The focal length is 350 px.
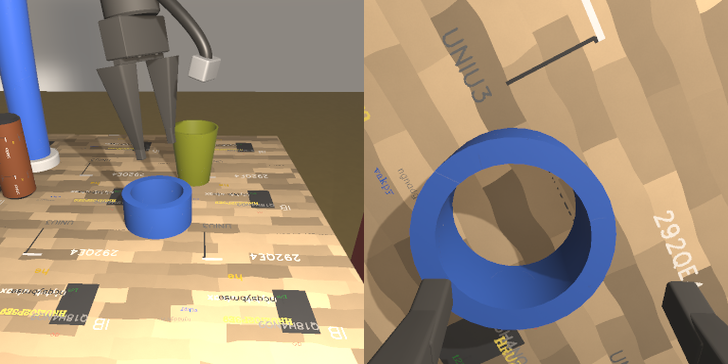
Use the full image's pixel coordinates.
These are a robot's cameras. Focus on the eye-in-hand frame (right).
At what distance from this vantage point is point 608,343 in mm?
246

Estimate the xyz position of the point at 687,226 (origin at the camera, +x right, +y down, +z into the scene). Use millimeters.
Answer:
(90, 28, 230)

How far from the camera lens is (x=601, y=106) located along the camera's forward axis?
0.208 meters

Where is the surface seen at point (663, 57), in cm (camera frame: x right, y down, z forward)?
(6.6, -7.0, 20.4)

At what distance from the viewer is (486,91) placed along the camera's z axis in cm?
20.0

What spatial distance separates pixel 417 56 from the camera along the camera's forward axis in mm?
193

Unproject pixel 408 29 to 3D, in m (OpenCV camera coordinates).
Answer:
(-0.075, -0.083, 0.189)

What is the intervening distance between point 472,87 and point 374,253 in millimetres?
120

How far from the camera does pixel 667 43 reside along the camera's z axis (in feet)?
0.663

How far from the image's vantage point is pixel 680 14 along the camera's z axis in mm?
199

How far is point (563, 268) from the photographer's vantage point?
20.1cm

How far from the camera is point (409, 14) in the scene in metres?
0.187

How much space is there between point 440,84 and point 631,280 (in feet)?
0.561

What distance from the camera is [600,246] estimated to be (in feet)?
0.577
